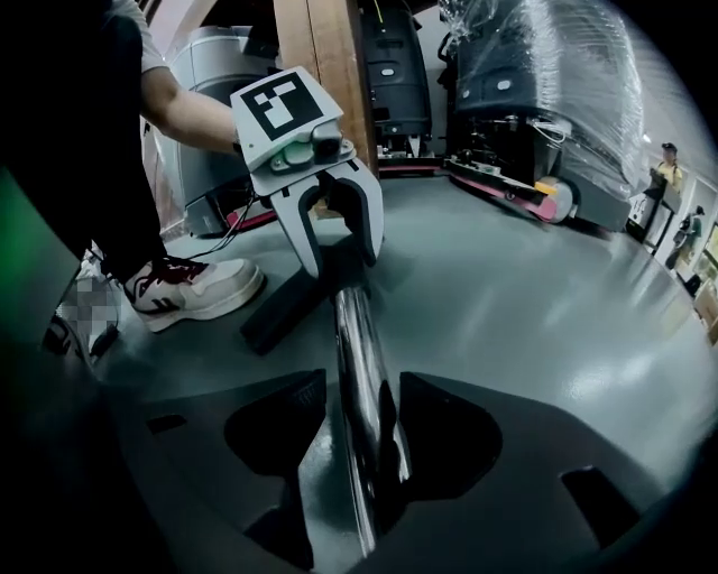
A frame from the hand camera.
farther item, the point at x=489, y=209 vs the point at x=215, y=380: the point at x=489, y=209
the point at x=466, y=278 z-depth: 8.4 in
nearest to cam (the nozzle at x=279, y=308|the point at x=498, y=184): the nozzle at x=279, y=308
distance the point at x=475, y=202 to the nozzle at x=279, y=308: 23.9 in
farther target (the point at x=419, y=286, the point at x=475, y=202): the point at x=475, y=202
distance the point at x=215, y=380 to the point at x=392, y=302: 8.9 in
depth of the point at x=392, y=302: 7.9 in
